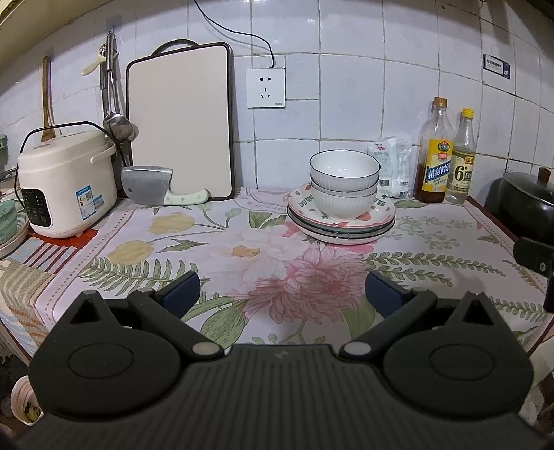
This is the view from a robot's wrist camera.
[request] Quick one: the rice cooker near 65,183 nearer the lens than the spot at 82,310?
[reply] no
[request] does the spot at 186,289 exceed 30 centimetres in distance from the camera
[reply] no
